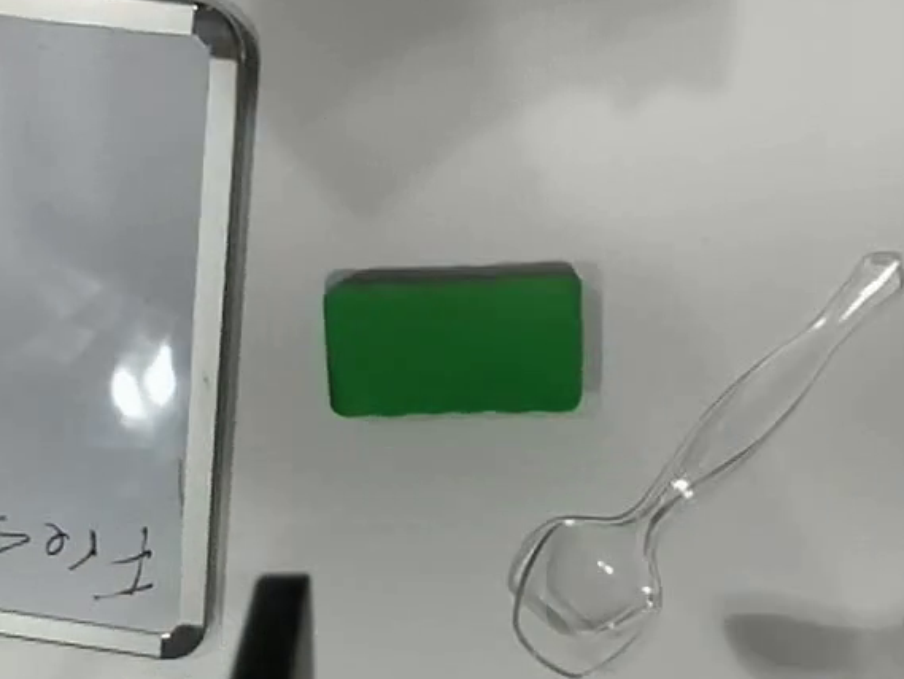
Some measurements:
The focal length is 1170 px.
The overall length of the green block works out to 103 millimetres.
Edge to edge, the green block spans 57 millimetres.
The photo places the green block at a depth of 468 millimetres.
